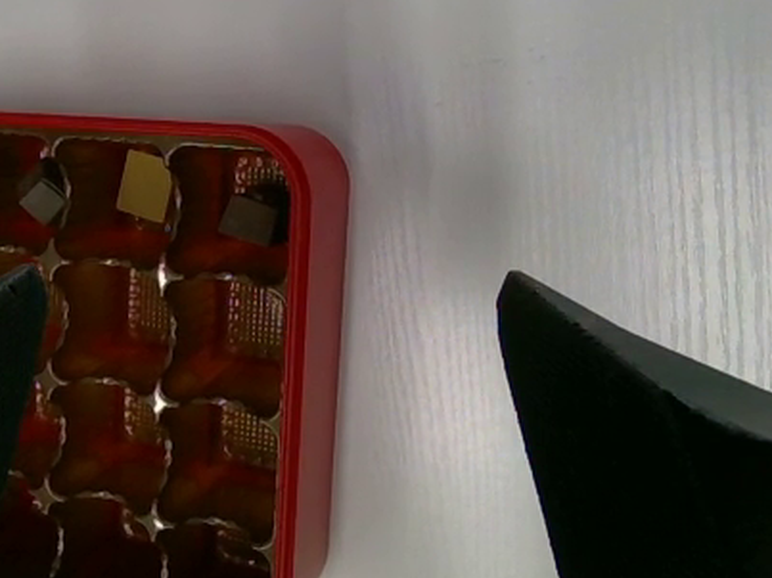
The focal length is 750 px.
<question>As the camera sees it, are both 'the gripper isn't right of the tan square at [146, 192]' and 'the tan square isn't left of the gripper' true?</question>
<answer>no</answer>
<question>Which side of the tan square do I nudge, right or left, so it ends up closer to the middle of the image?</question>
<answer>left</answer>
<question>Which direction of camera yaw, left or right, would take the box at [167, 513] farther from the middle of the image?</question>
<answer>right</answer>
